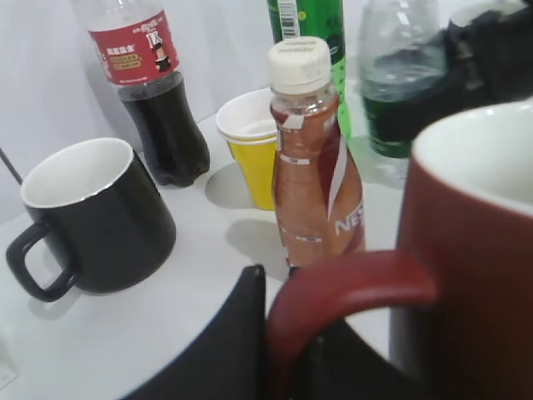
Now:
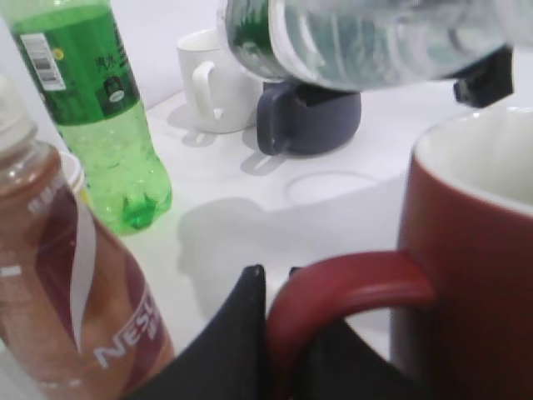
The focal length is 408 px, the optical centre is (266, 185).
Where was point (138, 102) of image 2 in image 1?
[344, 56]
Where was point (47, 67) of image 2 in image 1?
[291, 25]
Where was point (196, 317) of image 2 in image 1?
[374, 226]
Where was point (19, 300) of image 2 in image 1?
[302, 181]
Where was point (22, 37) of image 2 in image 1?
[279, 1]
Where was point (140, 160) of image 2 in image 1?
hidden
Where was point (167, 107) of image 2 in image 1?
hidden
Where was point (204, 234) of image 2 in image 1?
[377, 168]
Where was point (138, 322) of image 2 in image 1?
[359, 212]
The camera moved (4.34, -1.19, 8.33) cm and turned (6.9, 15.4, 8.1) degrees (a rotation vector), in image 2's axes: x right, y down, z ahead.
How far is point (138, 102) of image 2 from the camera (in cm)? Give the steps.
Match in image 1: (344, 56)
Lens distortion: small
Corrected for the turn = (344, 56) rotated by (-6.9, -15.4, -8.1) degrees = (218, 108)
Parallax in x = 218 - 138 = 80 px
Pixels from centre = 218 - 266 = -48 px
Depth = (focal length * move right - pixels from centre * move ahead) / parallax = (408 * 4.34 - (-48) * 8.33) / 80 = (1770.72 - (-399.84)) / 80 = 2170.56 / 80 = 27.1 cm
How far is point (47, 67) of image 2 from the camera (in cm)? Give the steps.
Match in image 1: (291, 25)
Lens distortion: small
Corrected for the turn = (291, 25) rotated by (-6.9, -15.4, -8.1) degrees = (162, 82)
Parallax in x = 162 - 47 = 115 px
Pixels from centre = 162 - 266 = -104 px
Depth = (focal length * move right - pixels from centre * move ahead) / parallax = (408 * 4.34 - (-104) * 8.33) / 115 = (1770.72 - (-866.32)) / 115 = 2637.04 / 115 = 22.9 cm
